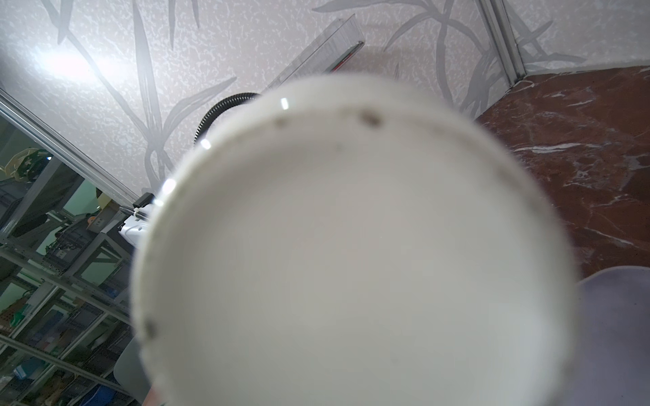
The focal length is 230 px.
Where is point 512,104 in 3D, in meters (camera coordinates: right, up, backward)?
(0.456, 0.220, -0.532)

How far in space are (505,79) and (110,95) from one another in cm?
104.5

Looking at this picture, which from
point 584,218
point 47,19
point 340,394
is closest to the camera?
point 340,394

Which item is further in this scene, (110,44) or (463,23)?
(463,23)

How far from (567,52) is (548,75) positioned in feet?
0.155

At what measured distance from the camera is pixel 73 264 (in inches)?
78.10

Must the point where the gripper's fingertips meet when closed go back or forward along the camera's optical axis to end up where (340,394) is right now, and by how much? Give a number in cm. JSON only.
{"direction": "back", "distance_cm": 3.3}

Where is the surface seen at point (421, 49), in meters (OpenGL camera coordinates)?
(0.275, 0.377, -0.595)

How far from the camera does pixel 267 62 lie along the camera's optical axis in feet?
1.882

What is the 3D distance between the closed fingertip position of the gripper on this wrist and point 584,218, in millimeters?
403

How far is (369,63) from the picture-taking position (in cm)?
59.6

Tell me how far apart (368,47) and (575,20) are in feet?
1.314

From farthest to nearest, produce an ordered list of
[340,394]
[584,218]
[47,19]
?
[47,19] → [584,218] → [340,394]

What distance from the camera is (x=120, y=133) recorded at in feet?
1.988

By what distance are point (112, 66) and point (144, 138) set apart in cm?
16.1

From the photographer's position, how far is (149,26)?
1.721 ft

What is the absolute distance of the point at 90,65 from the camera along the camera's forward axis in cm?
54.2

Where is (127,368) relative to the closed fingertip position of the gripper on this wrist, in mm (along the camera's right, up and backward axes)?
(-939, -711, -1040)

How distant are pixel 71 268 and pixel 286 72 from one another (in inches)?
104.51

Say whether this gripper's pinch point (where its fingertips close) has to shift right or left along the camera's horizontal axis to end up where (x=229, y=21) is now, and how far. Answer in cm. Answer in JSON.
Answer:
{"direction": "left", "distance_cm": 20.2}

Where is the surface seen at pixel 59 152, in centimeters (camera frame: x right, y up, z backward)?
(-65.8, 12.6, -58.5)

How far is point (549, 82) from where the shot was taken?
49.8 cm

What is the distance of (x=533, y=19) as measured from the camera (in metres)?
0.511

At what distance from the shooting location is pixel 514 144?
451 mm

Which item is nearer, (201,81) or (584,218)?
(584,218)

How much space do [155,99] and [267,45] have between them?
313 millimetres
